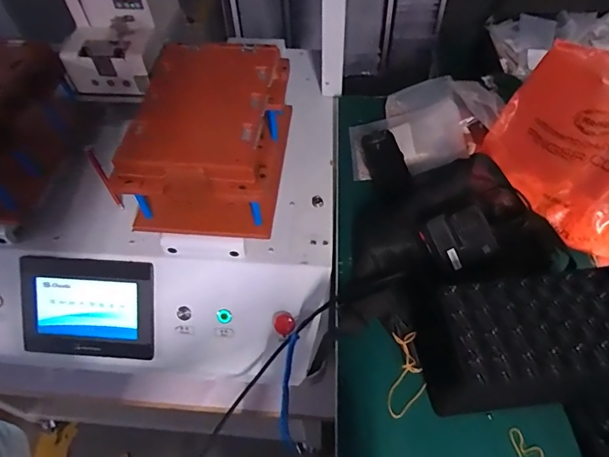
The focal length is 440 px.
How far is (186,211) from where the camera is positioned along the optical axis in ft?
1.913

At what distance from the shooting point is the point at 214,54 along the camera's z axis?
2.034ft

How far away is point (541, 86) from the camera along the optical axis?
0.565 meters

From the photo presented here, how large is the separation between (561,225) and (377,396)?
1.072 ft

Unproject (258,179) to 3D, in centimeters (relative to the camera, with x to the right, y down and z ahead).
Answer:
(-5.4, -5.9, 52.3)

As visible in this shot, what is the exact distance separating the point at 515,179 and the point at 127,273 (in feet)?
1.916

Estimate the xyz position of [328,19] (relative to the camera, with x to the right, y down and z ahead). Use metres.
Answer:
(0.038, -0.334, 0.708)

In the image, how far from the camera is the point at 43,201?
659 mm

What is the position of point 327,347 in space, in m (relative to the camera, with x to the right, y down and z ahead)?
(0.028, 0.140, 0.521)

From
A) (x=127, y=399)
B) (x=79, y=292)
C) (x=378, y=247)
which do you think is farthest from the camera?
(x=127, y=399)

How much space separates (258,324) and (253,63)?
366 mm

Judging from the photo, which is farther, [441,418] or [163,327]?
[163,327]

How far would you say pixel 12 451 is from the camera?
34.8 cm

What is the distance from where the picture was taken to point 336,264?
23.88 inches

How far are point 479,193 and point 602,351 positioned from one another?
254 millimetres

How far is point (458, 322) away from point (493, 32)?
0.913 m

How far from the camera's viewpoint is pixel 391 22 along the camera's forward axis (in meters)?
1.428

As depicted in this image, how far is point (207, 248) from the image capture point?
616mm

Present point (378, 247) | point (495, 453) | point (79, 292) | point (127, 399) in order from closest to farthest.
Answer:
point (495, 453), point (378, 247), point (79, 292), point (127, 399)

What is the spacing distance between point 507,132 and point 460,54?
34.02 inches

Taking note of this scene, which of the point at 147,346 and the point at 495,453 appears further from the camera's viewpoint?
the point at 147,346

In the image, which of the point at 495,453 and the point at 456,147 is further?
the point at 456,147

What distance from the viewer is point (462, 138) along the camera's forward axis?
67.7cm
